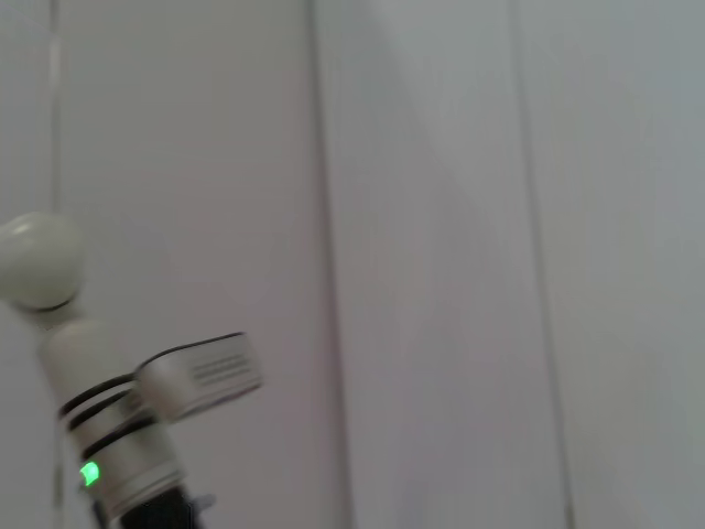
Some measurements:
Operator: I want to know how far the spot at pixel (610,486) is from the camera. I need it in cm. Leave out the unit.
Robot: 54.5
Operator: What depth would a depth sensor at the camera report for the spot at pixel (392,266)? I need it in cm. Leave out the unit.
Robot: 78.2
Operator: Judging by depth only, is the spot at pixel (196,21) nearer to the viewer than the spot at pixel (681,353)?
Robot: No
Operator: What distance is the spot at pixel (629,408) from the camera at? I need it in cm. Leave out the unit.
Robot: 51.1
Operator: the depth at the spot at pixel (264,325)? I need it in cm. Leave out the unit.
Robot: 90.0
Operator: Less than 200 centimeters between the lens and the spot at pixel (194,110)?
Robot: Yes
Operator: How far off is the spot at pixel (392,266) from the spot at pixel (681,353)? I need it in cm. Leave out the unit.
Robot: 36.5
Operator: Determine the distance from the spot at pixel (264,325) to the spot at pixel (610,486). I need it in cm. Leave out the unit.
Robot: 49.6
